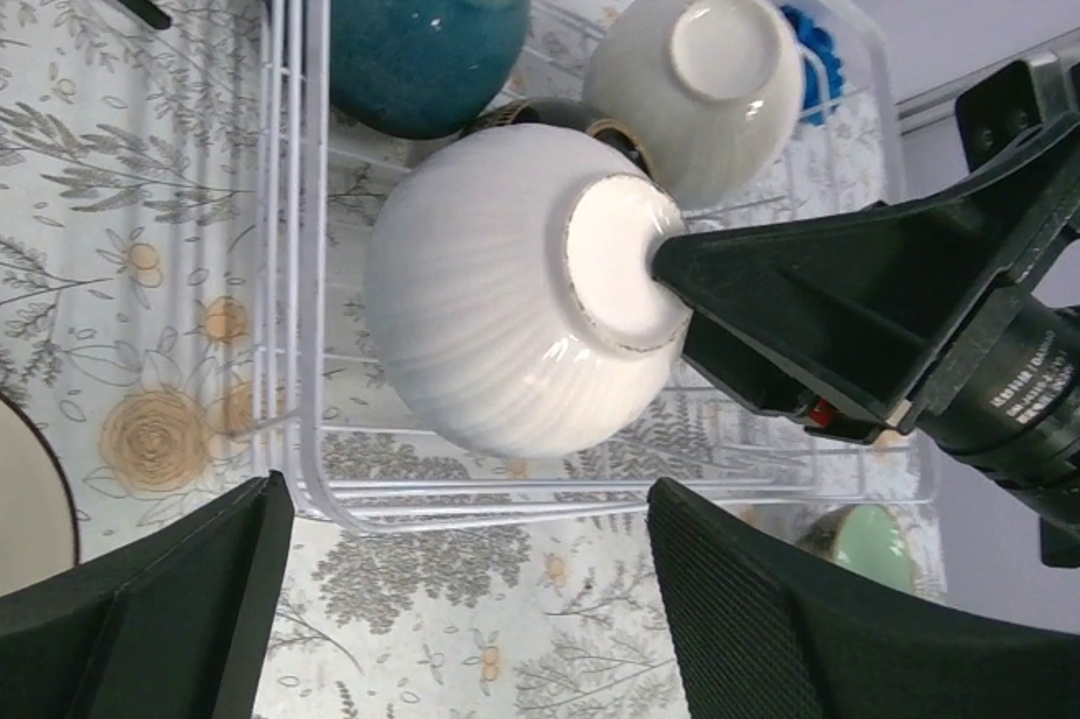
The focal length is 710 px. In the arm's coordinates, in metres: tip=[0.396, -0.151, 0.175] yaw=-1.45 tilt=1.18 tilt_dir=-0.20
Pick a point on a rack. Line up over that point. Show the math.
Rack: at (381, 477)
Where the gripper would land: (352, 495)
Offset right in the image ~ 0.075 m
Offset up in the image ~ 0.016 m
Image right, in the arm's axes = (cos(yaw), sin(yaw)) = (cos(-1.45), sin(-1.45)) = (0.121, -0.993)
Image up, in the arm's axes = (-sin(yaw), cos(yaw)) = (0.993, 0.121)
Move = offset right * image right + offset up * image up = 0.075 * (0.121, -0.993) + 0.016 * (0.993, 0.121) = (0.025, -0.073) m
New position = tip + move = (0.396, -0.151) + (0.025, -0.073) = (0.421, -0.224) m
Length of the move = sqrt(0.025**2 + (-0.073)**2) = 0.077 m
Lined up already (within 0.02 m)? 0.077 >= 0.02, so no
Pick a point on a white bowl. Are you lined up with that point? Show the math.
White bowl: at (526, 326)
Where the gripper would land: (352, 495)
Offset right in the image ~ 0.039 m
Offset up in the image ~ 0.048 m
Image right, in the arm's axes = (cos(yaw), sin(yaw)) = (cos(-1.45), sin(-1.45)) = (0.121, -0.993)
Image up, in the arm's axes = (-sin(yaw), cos(yaw)) = (0.993, 0.121)
Move = offset right * image right + offset up * image up = 0.039 * (0.121, -0.993) + 0.048 * (0.993, 0.121) = (0.052, -0.033) m
New position = tip + move = (0.396, -0.151) + (0.052, -0.033) = (0.448, -0.184) m
Length of the move = sqrt(0.052**2 + (-0.033)**2) = 0.062 m
Lined up (within 0.02 m)? 0.062 >= 0.02, so no
